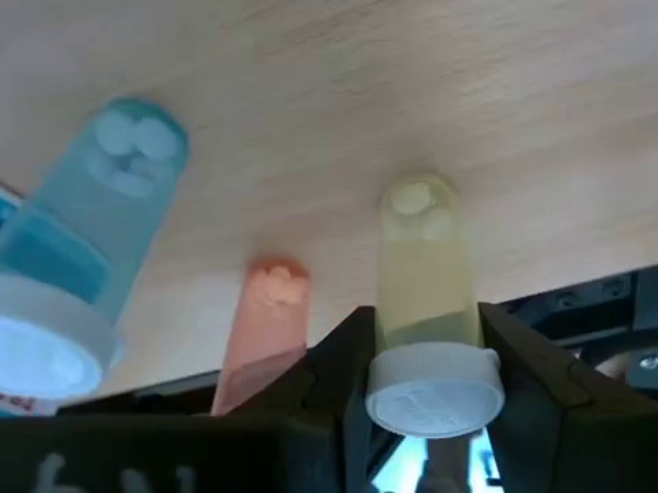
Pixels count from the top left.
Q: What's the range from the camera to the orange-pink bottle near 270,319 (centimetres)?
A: around 13.9 centimetres
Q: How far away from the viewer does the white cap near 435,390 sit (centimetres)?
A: around 7.9 centimetres
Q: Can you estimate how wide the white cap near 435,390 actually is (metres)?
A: around 0.024 metres
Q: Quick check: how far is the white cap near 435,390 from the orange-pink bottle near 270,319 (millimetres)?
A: around 74 millimetres
